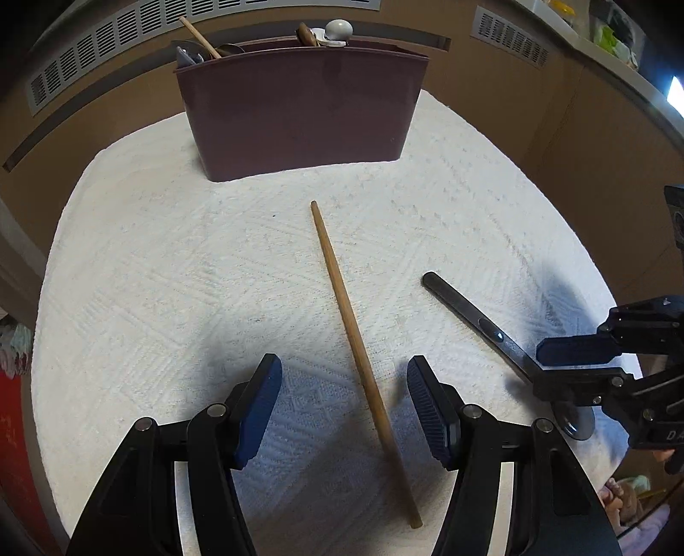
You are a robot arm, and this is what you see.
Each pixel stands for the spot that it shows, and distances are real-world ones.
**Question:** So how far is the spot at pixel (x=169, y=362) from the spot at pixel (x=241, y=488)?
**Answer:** 76 mm

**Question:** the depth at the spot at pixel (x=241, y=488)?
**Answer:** 91 mm

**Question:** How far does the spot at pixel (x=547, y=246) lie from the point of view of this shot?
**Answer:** 187 mm

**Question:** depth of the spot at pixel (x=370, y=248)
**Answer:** 165 mm

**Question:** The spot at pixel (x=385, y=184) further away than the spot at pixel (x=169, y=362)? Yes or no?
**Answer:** yes

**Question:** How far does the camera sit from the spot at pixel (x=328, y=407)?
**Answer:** 116 mm

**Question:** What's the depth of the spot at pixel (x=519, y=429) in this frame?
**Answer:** 66 mm

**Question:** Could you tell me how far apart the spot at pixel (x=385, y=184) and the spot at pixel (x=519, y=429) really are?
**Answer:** 191 mm

